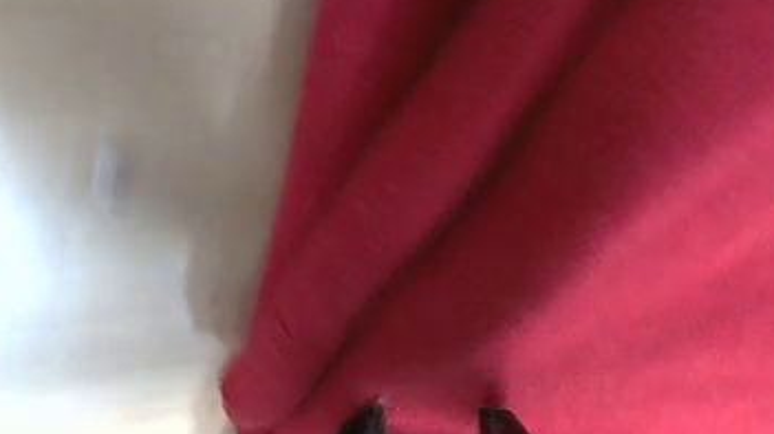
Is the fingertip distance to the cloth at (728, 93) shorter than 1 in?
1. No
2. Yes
1
